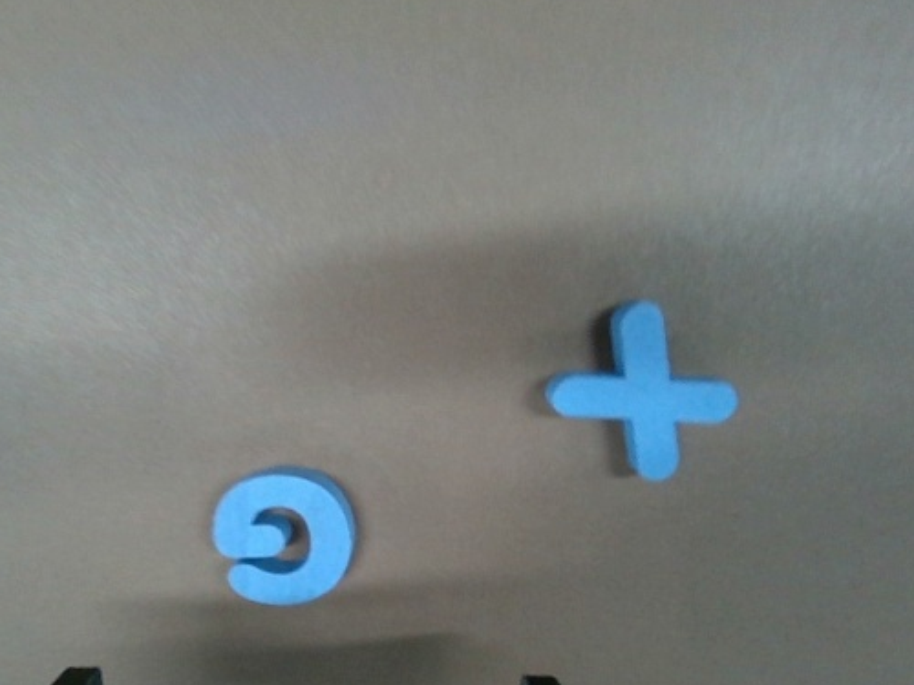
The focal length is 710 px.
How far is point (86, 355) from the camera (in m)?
0.162
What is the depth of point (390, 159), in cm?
14.9
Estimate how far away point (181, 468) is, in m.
0.167
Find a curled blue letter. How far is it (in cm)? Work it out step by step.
Pixel: (251, 528)
Opposite edges: (263, 472), (309, 599)
Size in pixels = √((309 − 263)² + (599 − 472)²) = 135 px
Real size ≈ 3.2 cm
Distance from the camera = focal length × real size ÷ size in pixels = 710 × 3.2 ÷ 135 = 16.8 cm
